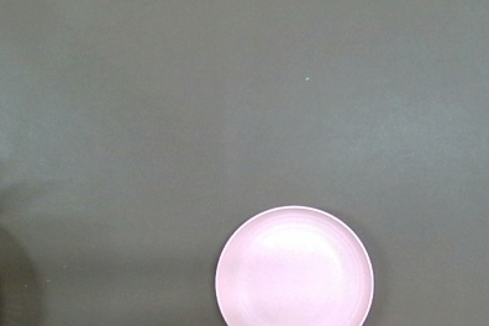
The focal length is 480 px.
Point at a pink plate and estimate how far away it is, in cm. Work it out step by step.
Position in the image: (293, 277)
Edges: (216, 284), (373, 284)
Size in the image = 373 - 216 = 157 px
Real size ≈ 19.6 cm
Depth = focal length · real size / size in the image = 480 · 19.6 / 157 = 59.9 cm
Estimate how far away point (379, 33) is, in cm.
59.0
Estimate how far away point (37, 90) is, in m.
0.602
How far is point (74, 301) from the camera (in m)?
0.626
